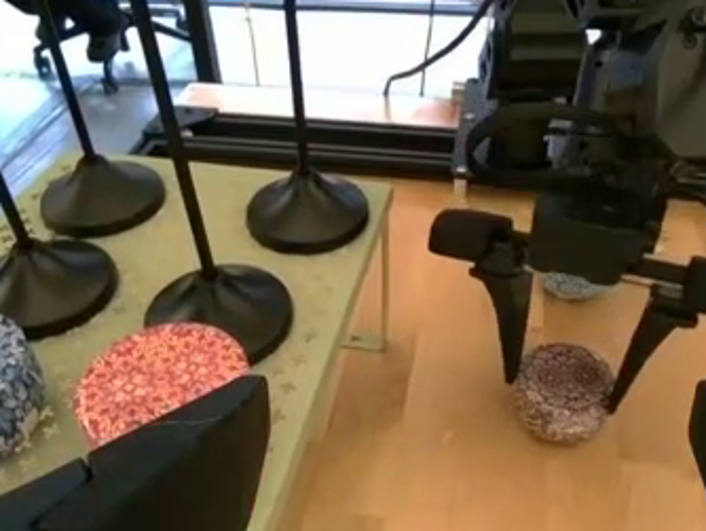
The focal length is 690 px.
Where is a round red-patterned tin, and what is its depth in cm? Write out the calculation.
Position in the image: (161, 367)
Edge pixels: (74, 411), (229, 334)
Size in pixels = sqrt((229 - 74)^2 + (411 - 334)^2) = 173 px
Real size ≈ 6.0 cm
Depth = focal length * real size / size in pixels = 690 * 6.0 / 173 = 23.9 cm
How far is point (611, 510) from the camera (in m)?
0.407
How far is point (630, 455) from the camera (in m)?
0.435
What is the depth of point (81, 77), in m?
2.772
